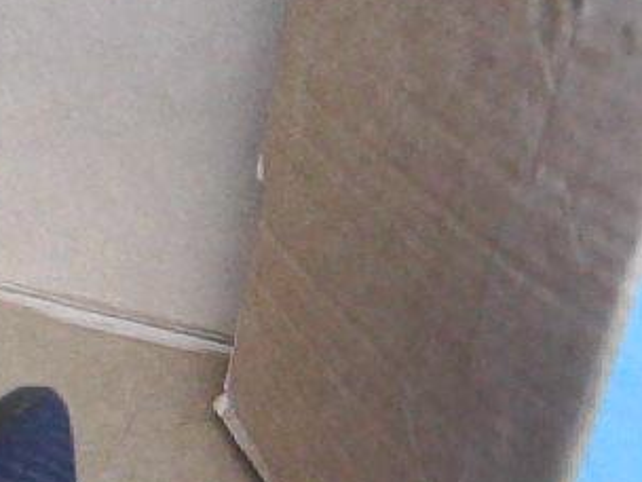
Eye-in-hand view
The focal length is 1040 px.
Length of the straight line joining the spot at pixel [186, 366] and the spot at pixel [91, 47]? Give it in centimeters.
8.5 cm.
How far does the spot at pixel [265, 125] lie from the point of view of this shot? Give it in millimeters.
269 mm.
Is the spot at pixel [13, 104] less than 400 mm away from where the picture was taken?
Yes.
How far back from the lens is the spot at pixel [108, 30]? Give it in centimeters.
27.0 cm.
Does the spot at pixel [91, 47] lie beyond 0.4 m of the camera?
No.
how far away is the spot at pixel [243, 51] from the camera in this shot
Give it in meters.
0.268 m.
